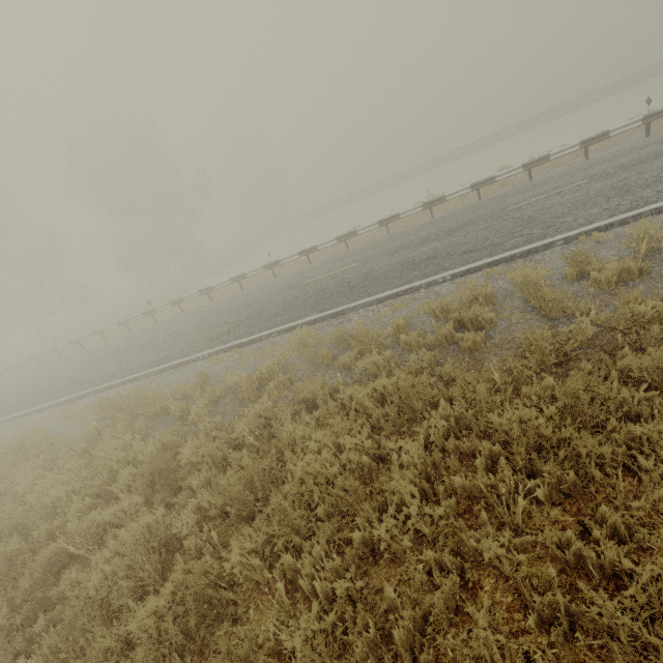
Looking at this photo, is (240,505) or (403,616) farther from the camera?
(240,505)

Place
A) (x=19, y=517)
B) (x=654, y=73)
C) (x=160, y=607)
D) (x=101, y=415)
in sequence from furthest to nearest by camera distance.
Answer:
(x=654, y=73)
(x=101, y=415)
(x=19, y=517)
(x=160, y=607)

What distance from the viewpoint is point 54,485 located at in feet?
20.3

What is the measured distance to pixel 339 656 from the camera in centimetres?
279

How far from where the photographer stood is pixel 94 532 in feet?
17.4

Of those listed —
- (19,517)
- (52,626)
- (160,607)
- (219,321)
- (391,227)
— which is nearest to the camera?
(160,607)

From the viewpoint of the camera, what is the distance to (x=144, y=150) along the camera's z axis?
3170 centimetres

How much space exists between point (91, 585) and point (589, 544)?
17.8 ft

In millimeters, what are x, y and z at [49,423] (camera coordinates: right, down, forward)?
(-9321, 3027, 10945)

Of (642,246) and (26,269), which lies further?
(26,269)

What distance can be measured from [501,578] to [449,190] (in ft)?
84.9

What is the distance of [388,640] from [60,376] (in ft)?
60.6

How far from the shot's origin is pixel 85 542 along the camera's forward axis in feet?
16.1

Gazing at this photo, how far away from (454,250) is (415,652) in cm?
882

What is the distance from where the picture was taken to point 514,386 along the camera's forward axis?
4.62m

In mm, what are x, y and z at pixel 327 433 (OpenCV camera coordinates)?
(-50, 1420, 4613)

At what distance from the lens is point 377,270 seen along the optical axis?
10.5 metres

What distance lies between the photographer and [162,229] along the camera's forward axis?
106ft

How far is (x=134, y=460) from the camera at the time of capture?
6.68 meters

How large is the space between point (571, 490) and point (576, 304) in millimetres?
3159

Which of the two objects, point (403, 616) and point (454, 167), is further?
point (454, 167)
